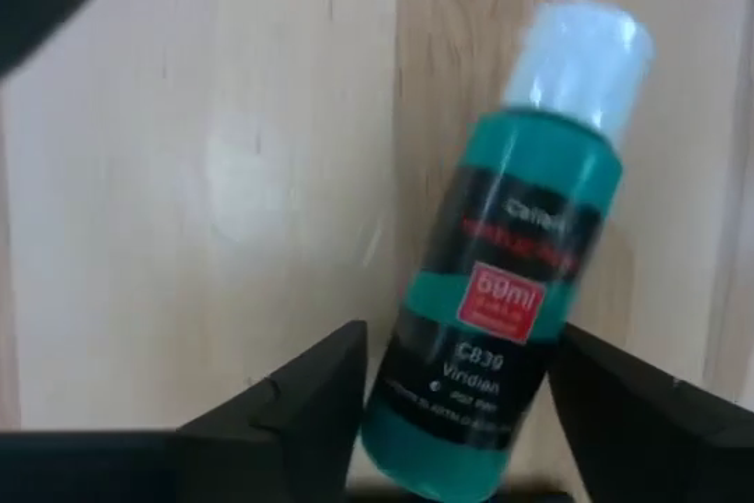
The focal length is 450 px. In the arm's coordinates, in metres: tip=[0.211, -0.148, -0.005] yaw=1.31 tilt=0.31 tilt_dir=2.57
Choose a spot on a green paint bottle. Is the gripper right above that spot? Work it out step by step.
Green paint bottle: pixel (511, 280)
Spot straight below the gripper: (466, 334)
Error right in the image ≈ 0.003 m
Error up in the image ≈ 0.016 m
Image right, in the arm's axes = (cos(yaw), sin(yaw)) = (cos(1.31), sin(1.31)) = (0.258, 0.966)
Image up, in the arm's axes = (-sin(yaw), cos(yaw)) = (-0.966, 0.258)
Move = error right × image right + error up × image up = 0.003 × (0.258, 0.966) + 0.016 × (-0.966, 0.258) = (-0.015, 0.007) m
New position = tip + move = (0.211, -0.148) + (-0.015, 0.007) = (0.196, -0.141) m
Length of the move = √((-0.015)² + 0.007²) = 0.017 m
Lined up (within 0.02 m)? 0.017 < 0.02, so yes
